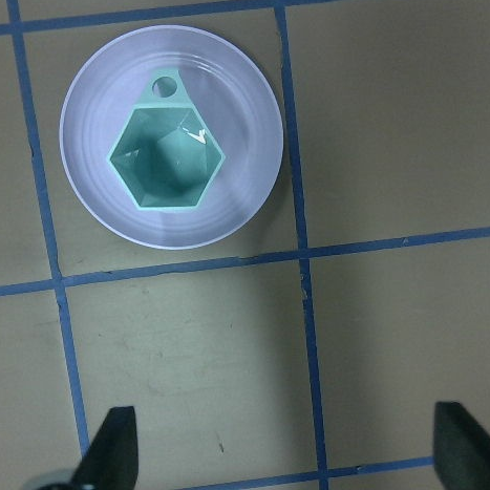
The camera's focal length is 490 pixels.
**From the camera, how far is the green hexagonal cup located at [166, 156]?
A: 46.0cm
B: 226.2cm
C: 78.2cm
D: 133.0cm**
A

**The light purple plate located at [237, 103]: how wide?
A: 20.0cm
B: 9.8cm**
A

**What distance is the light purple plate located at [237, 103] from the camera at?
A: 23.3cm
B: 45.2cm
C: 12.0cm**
B

